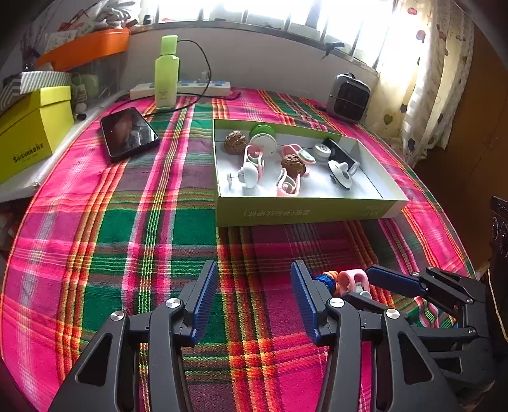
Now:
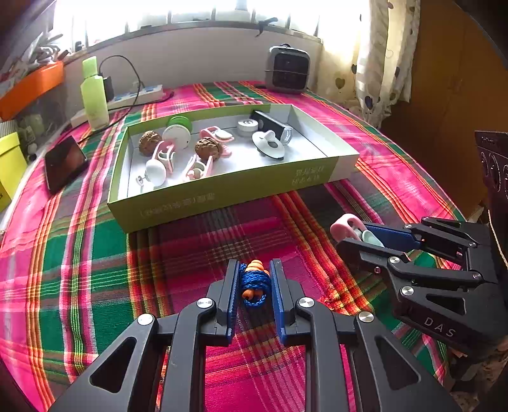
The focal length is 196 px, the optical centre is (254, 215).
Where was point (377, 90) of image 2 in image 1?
[420, 135]
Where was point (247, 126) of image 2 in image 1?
[323, 152]
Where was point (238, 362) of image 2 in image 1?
[313, 352]
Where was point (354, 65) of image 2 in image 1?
[404, 105]
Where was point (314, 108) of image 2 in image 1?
[368, 144]
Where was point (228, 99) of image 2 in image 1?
[295, 115]
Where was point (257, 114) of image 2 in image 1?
[331, 143]
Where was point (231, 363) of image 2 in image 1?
[308, 353]
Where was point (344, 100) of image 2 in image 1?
[388, 137]
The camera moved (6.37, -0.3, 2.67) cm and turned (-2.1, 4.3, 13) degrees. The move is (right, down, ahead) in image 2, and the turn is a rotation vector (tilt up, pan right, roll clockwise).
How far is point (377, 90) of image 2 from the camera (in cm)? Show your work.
Match in image 1: (420, 135)
Lens distortion: too large to triangulate
Depth ≈ 47.9 cm
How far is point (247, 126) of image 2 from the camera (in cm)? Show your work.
Match in image 1: (323, 152)
Lens distortion: too large to triangulate
Depth ≈ 23.0 cm
